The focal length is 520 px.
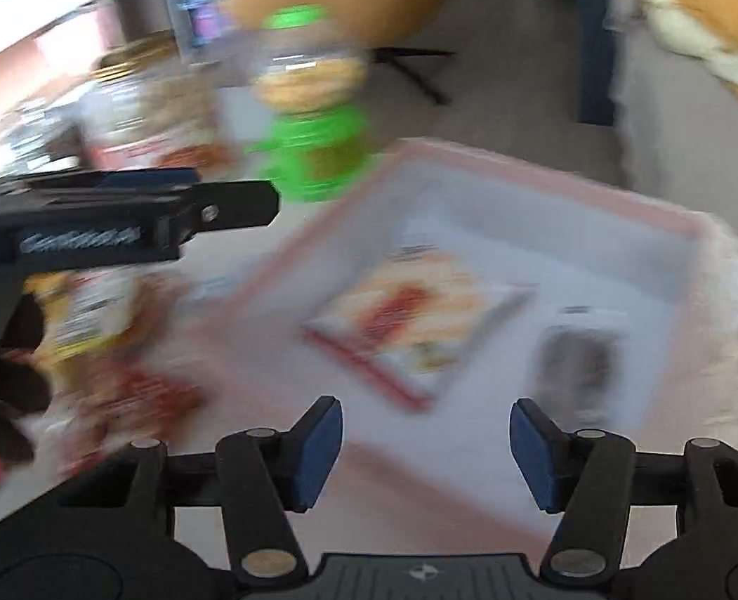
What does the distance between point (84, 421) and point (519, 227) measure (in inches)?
11.49

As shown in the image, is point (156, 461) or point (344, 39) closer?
point (156, 461)

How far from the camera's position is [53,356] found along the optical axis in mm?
296

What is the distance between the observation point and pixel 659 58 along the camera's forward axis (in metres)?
0.787

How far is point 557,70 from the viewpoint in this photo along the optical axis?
1.797m

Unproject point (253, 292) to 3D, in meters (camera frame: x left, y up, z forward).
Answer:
(0.057, 0.003, 0.256)

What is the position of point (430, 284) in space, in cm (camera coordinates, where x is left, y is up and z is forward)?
(-3.6, 0.9, 30.6)

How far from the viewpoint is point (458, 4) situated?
2.563 metres

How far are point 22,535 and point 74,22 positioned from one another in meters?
2.411

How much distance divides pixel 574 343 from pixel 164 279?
26.7cm

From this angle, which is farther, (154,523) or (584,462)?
(584,462)

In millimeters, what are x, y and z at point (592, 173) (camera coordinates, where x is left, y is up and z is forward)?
(-602, 342, 1299)

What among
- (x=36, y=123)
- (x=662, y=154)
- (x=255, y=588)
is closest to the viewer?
(x=255, y=588)

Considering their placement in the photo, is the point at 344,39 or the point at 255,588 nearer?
the point at 255,588

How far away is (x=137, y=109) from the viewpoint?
0.375 metres

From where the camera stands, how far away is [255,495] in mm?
74

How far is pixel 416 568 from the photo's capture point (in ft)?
0.184

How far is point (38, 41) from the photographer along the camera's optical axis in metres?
1.658

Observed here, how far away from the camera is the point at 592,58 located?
1327 mm

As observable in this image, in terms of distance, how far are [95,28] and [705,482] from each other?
2494 millimetres

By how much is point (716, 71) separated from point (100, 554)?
3.141 ft

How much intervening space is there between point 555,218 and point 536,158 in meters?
1.186

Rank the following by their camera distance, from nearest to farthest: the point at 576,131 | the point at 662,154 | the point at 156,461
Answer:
the point at 156,461 < the point at 662,154 < the point at 576,131
